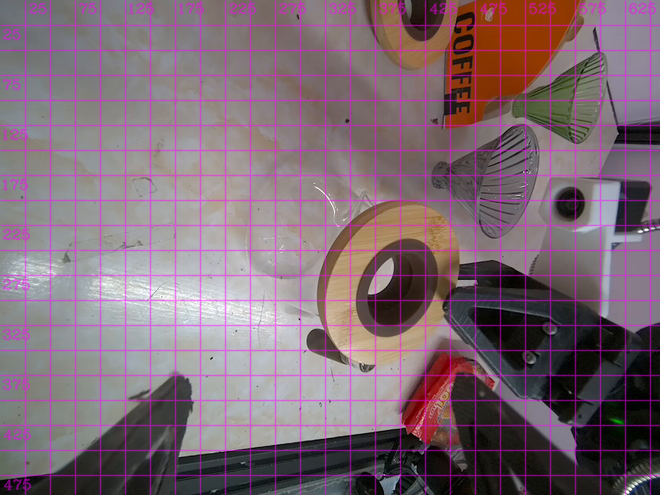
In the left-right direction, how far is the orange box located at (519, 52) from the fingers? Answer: 18 cm right
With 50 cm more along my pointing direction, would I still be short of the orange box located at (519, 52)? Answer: no
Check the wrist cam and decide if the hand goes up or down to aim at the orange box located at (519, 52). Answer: up
